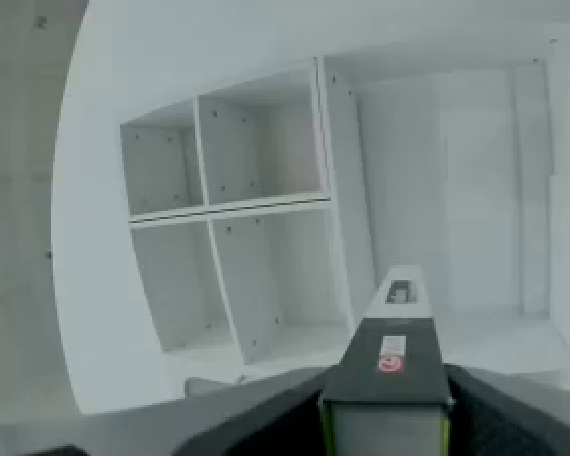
Question: Distance of the spot at pixel (x=483, y=292) relative to the spot at pixel (x=552, y=25)? Give it in inches. Digits only.
Answer: 27.0

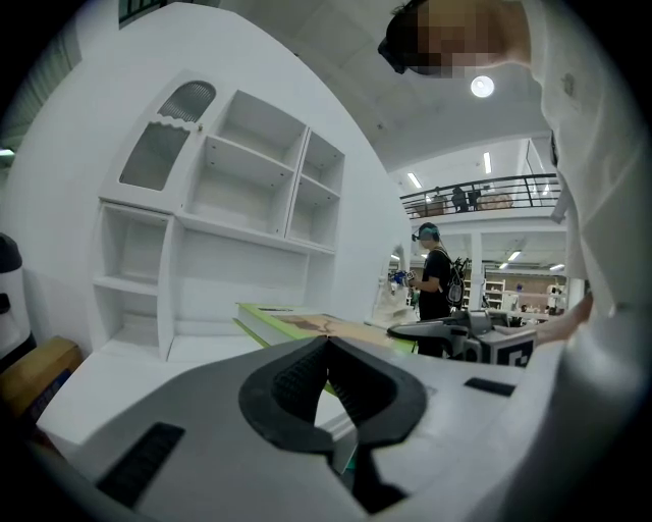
Question: Distance of the book at (x=301, y=324) relative to the person at (x=436, y=281)? Give it in inches. Digits only.
Answer: 49.7

